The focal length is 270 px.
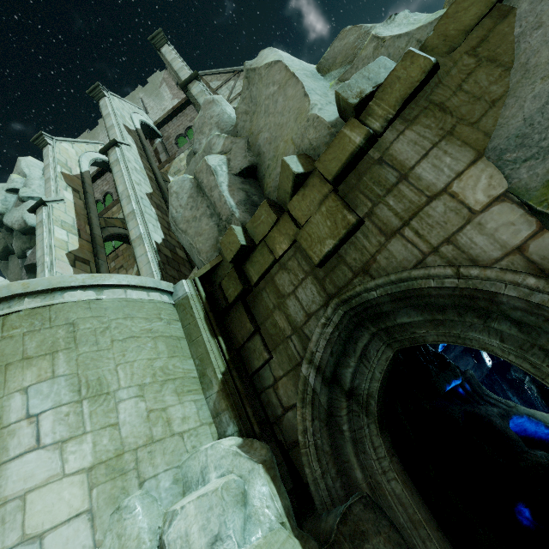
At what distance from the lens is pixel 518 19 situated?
116 inches

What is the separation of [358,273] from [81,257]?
12.7 metres

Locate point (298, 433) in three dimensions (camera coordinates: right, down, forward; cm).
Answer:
(37, 244, 421)

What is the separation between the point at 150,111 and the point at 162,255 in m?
24.0

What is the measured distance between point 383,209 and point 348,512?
13.2 ft

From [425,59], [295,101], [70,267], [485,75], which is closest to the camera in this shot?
[485,75]

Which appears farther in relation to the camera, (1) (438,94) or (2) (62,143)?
(2) (62,143)

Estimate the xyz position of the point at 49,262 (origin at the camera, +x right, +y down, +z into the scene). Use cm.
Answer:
(-860, -44, 1048)

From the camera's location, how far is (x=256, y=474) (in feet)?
11.3

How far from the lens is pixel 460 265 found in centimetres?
302

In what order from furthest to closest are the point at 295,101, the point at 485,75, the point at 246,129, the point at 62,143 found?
the point at 62,143
the point at 246,129
the point at 295,101
the point at 485,75

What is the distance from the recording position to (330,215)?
4.12 metres

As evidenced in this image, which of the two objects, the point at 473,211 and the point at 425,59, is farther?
the point at 425,59

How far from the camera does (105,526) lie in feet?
9.20

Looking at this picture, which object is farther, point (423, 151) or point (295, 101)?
point (295, 101)

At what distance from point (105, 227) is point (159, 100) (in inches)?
700

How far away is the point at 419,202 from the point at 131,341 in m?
4.53

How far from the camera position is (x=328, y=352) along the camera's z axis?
13.8ft

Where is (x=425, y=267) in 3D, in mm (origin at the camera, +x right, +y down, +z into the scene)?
(1782, -86, 3250)

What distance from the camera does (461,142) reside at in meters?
3.21

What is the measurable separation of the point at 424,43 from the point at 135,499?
256 inches

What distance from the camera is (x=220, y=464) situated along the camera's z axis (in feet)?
11.5

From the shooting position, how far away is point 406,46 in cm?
401
